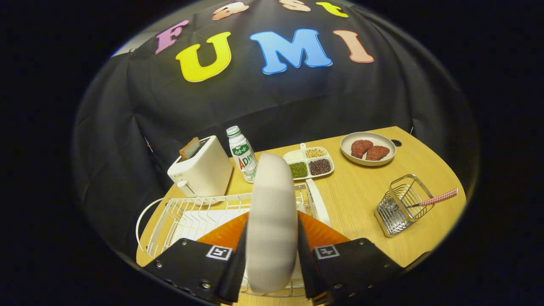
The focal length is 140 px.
- Estimate how far the spot at pixel [217, 247] lies from the white dish rack seen at [187, 216] in the physical scene. (Unit: mm) Answer in a sentence.
- It comes to 352 mm.
- hey which is further back, the plate seen at [272, 221] or the white dish rack seen at [187, 216]
Tell me briefly.
- the white dish rack
- Compute the depth of the wooden table seen at [365, 191] in camera coordinates. (Unit: mm) Answer in a sentence.
- That's 274 mm.
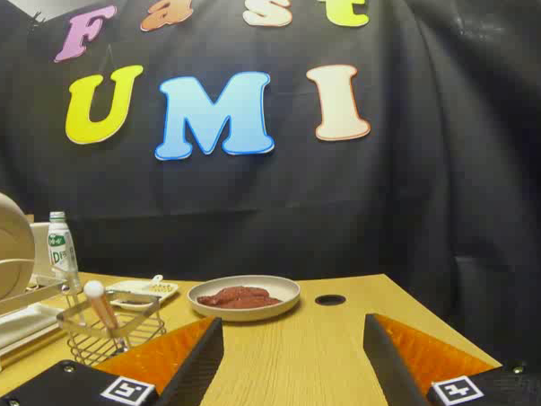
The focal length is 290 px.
- Estimate how far the table seen at [293, 401] lies from the spot at pixel [249, 391] in the physical scene. (Unit: mm) Answer in a sentence.
- It comes to 40 mm.
- hey which is further back, the table seen at [293, 401] or the spot at pixel [239, 71]
Tell me briefly.
- the spot at pixel [239, 71]
- Compute the depth of the spot at pixel [249, 391] in camera coordinates. (Unit: mm) Answer in a sentence.
- That's 198 mm.
